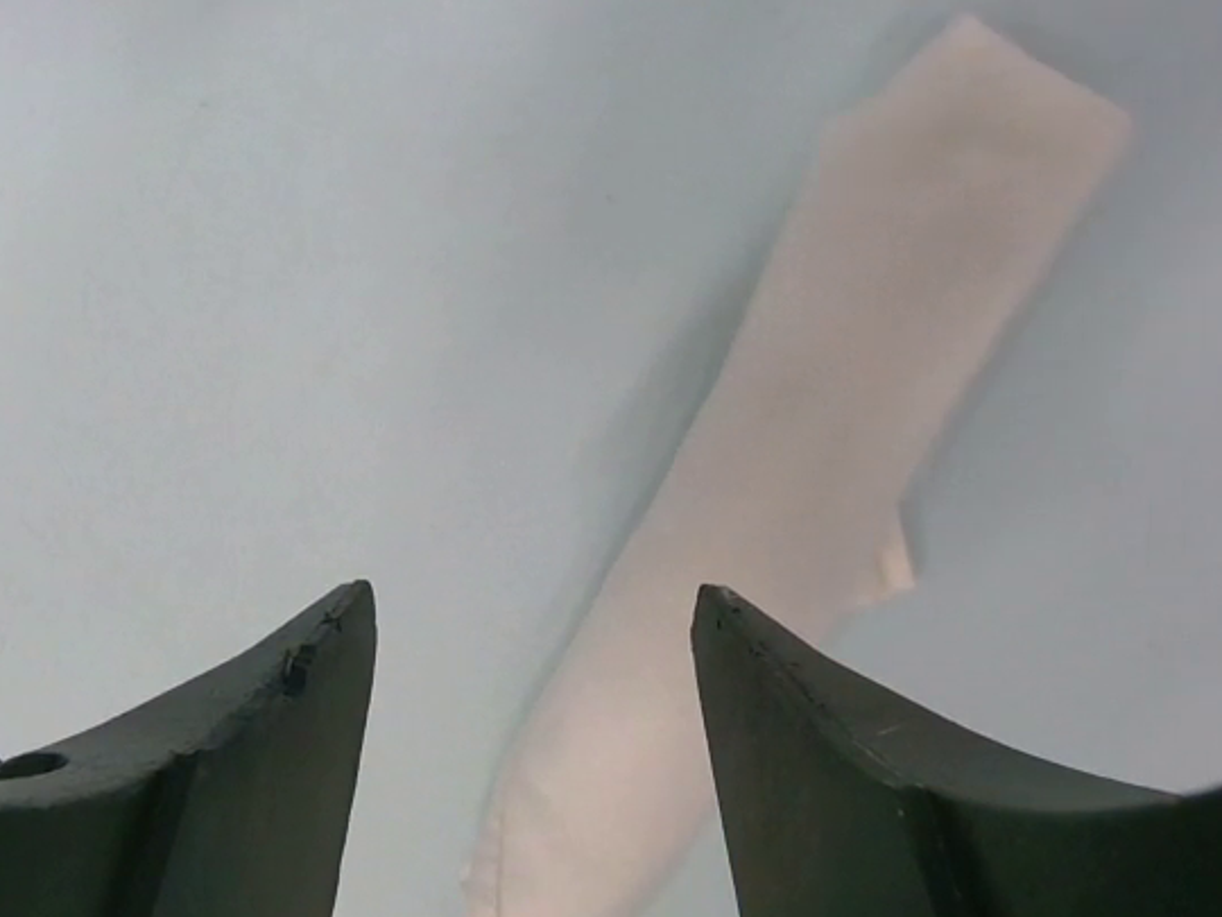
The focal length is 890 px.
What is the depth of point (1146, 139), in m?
0.217
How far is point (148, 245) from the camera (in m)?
0.294
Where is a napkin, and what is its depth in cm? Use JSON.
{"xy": [779, 567], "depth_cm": 26.1}
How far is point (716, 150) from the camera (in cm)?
24.7
